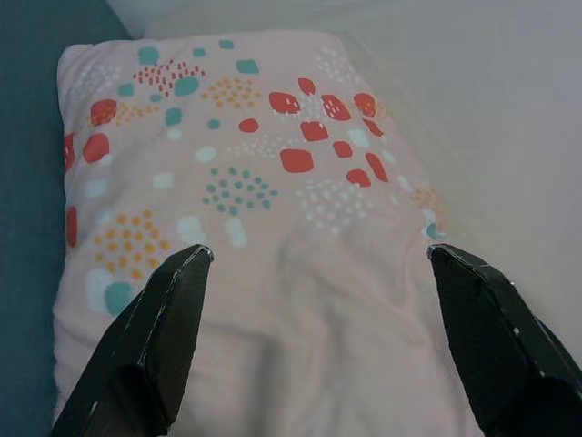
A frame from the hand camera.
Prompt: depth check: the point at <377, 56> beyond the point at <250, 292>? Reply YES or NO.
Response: YES

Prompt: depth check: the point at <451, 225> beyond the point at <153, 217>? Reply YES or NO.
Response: YES

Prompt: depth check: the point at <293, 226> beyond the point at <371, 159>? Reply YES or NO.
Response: NO

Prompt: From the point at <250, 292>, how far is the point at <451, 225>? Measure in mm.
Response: Best guess: 243 mm.

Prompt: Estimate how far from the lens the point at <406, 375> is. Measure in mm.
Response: It's 262 mm away.

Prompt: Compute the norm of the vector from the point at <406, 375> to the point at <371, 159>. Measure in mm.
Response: That's roughly 199 mm.

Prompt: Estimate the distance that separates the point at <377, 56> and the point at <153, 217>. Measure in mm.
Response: Looks like 427 mm.

